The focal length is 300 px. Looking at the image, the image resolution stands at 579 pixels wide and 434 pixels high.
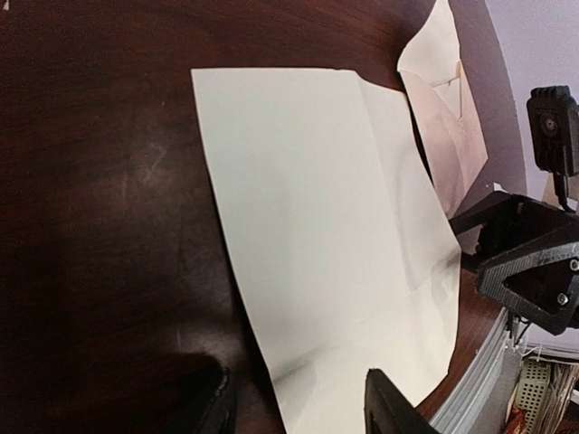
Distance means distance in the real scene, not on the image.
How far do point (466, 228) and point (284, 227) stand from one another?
0.134 meters

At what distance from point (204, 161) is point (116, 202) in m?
0.030

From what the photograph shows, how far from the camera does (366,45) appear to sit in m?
0.147

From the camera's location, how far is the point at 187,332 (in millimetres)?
87

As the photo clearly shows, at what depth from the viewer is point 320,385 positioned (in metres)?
0.119

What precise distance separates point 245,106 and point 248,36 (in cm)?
3.0

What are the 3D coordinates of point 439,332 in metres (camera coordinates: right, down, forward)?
(0.095, 0.071, 0.180)

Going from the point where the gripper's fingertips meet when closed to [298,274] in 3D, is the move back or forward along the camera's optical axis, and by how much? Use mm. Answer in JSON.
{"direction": "forward", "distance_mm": 21}

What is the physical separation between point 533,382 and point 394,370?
0.732 metres

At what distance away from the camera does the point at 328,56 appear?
0.128 metres

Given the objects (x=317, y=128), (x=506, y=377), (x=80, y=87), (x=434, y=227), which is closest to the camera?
(x=80, y=87)

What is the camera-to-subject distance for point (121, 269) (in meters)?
0.075

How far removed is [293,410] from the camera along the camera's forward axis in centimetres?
11.0

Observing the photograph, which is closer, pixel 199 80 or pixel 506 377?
pixel 199 80

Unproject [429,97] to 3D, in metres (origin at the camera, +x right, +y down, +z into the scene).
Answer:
(0.094, -0.092, 0.190)

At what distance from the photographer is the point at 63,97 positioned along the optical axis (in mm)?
62

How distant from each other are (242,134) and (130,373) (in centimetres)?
8.5

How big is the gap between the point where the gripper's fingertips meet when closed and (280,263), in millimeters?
43

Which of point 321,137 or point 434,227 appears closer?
point 321,137

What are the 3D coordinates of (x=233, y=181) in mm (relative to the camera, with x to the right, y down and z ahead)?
(-21, -15, 97)

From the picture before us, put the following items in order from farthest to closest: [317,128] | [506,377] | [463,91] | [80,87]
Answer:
1. [506,377]
2. [463,91]
3. [317,128]
4. [80,87]

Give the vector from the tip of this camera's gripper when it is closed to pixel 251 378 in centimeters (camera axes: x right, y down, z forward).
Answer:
(-1.8, 0.2, 0.7)

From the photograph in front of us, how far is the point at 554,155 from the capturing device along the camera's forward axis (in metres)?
0.143

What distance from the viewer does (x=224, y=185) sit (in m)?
0.095

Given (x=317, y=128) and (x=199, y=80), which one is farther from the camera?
(x=317, y=128)

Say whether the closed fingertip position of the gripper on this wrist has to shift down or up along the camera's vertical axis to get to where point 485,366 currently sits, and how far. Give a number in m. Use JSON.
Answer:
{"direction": "down", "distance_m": 0.128}

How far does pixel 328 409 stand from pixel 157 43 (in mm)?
160
